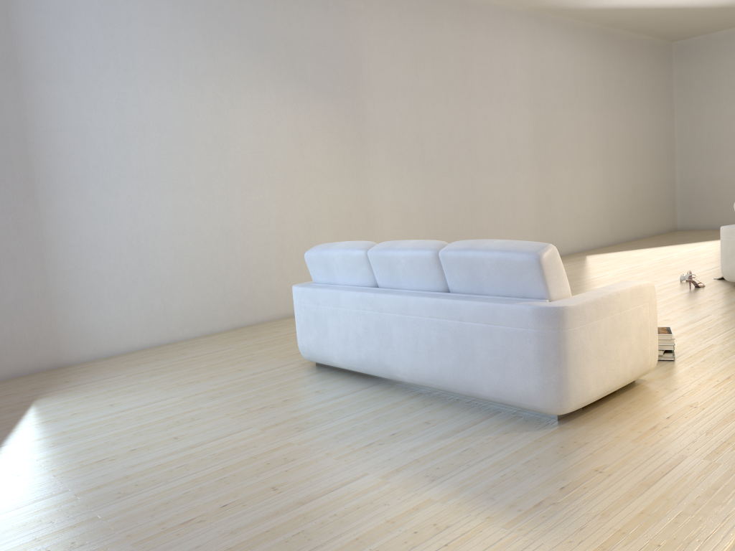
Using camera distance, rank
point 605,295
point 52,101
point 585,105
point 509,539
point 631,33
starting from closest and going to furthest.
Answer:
point 509,539
point 605,295
point 52,101
point 585,105
point 631,33

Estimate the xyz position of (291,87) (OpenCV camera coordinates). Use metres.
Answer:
(-0.77, -1.89, 6.39)

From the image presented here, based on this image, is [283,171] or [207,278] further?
[283,171]

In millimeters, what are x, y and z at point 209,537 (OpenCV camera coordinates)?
(-547, 908, 2208)

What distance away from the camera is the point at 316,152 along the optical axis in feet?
21.8

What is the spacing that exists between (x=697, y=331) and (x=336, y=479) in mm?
3137

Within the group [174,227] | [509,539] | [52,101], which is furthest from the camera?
[174,227]

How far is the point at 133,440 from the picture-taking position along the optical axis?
127 inches

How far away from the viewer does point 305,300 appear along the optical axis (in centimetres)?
424

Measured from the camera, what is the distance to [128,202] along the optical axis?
5.34m

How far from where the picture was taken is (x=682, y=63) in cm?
1203

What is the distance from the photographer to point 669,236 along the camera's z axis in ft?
37.6

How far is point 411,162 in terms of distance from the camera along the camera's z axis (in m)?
7.56

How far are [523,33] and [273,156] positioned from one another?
15.3 ft

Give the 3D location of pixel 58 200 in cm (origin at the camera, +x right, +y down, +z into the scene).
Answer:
(-242, -59, 498)

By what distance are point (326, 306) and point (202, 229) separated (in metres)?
2.21

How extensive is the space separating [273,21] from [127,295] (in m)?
3.01

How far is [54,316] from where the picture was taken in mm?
4993

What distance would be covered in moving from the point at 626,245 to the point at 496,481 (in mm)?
9100

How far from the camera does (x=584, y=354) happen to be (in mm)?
2934

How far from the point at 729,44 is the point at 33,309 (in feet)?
39.3

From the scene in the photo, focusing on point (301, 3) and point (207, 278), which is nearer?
point (207, 278)

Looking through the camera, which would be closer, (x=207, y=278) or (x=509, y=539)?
(x=509, y=539)
